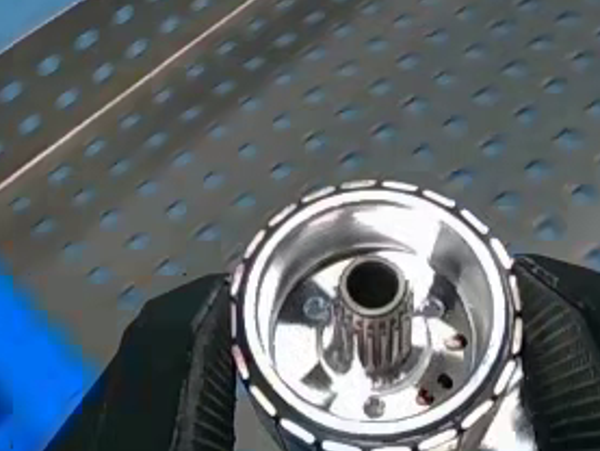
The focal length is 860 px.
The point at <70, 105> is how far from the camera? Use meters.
0.282 m.
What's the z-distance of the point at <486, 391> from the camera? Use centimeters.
9.6 cm.
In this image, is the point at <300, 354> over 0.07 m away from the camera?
Yes.
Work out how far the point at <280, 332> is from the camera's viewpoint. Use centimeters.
10.9 cm.
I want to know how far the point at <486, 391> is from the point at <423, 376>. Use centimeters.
1.0 cm.
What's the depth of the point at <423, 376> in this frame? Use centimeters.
10.4 cm.
